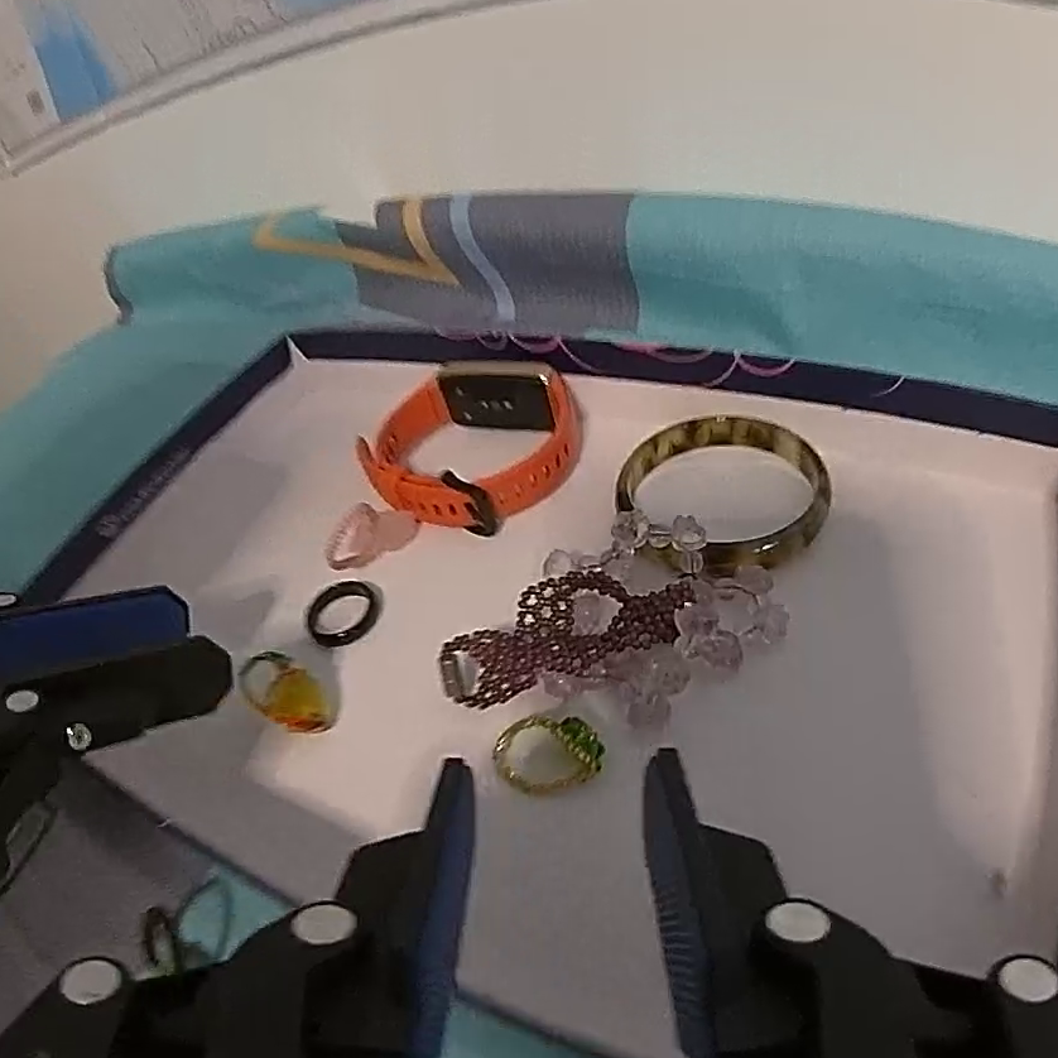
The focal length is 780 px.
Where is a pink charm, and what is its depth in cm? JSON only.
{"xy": [364, 533], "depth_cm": 23.1}
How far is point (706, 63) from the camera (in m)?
0.240
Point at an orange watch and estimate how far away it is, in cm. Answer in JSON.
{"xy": [490, 390], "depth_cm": 25.2}
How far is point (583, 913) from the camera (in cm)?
14.8
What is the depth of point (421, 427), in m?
0.262
